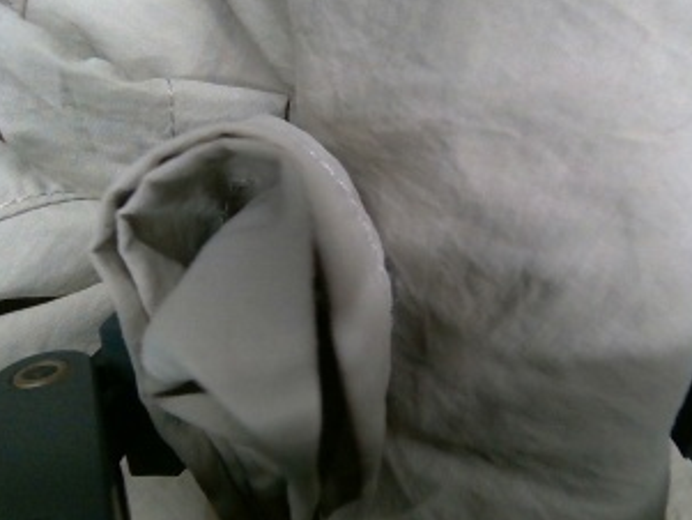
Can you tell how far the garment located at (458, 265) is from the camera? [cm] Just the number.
6.6
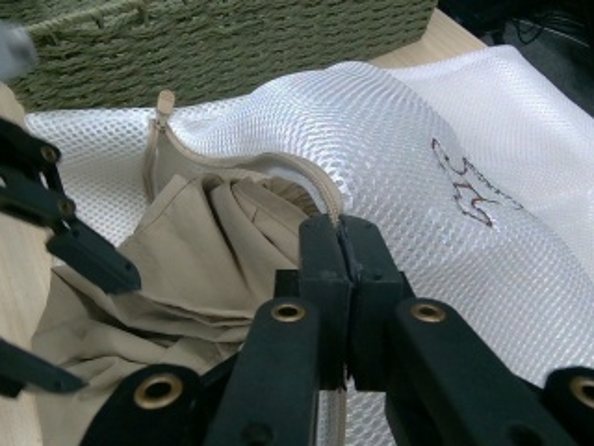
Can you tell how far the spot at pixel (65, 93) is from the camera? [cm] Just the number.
24.8
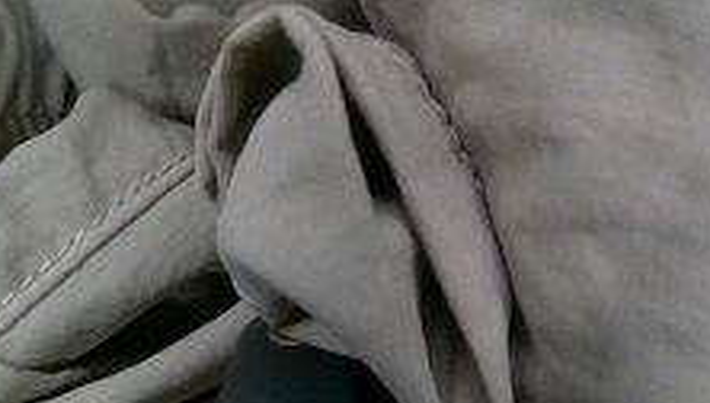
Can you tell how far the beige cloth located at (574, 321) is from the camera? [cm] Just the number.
6.0
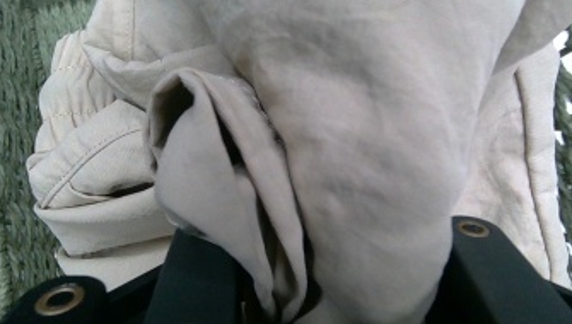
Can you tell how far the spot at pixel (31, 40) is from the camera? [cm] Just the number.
25.2
